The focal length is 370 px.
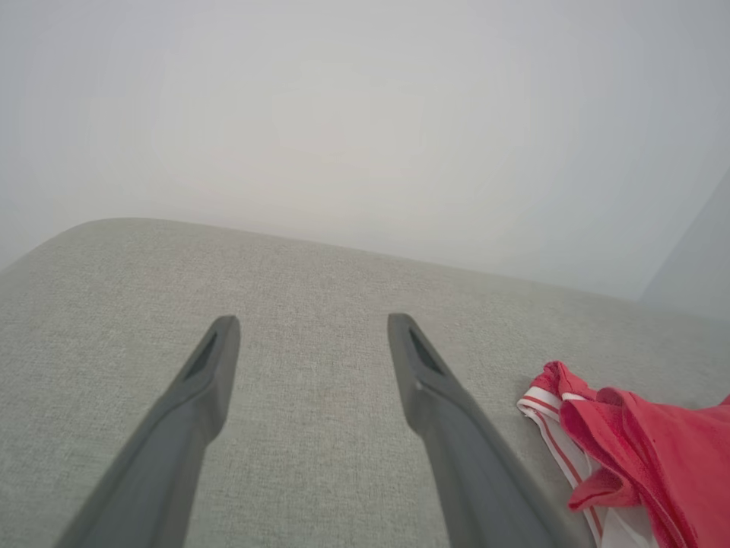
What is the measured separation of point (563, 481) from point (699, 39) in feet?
2.234

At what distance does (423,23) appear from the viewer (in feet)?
1.667

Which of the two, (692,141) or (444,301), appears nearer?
(444,301)

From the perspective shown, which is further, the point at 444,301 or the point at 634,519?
the point at 444,301

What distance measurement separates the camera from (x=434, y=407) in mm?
74

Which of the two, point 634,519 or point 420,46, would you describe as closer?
point 634,519

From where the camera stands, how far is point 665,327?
40.4 centimetres

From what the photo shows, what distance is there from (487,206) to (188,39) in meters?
0.535

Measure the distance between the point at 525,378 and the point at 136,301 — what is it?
0.325m

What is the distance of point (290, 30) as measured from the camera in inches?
19.27

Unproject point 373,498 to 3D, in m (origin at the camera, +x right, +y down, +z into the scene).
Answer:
(0.005, 0.125, 0.211)

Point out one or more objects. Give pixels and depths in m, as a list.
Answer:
- garment [677,465]: 0.214 m

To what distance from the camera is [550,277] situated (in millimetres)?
761

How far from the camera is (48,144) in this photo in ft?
1.699

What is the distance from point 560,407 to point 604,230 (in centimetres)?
58.4

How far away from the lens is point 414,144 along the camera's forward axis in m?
0.597

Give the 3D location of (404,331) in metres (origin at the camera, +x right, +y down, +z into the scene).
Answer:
(0.009, 0.014, 0.093)

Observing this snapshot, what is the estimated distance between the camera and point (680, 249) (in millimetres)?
769
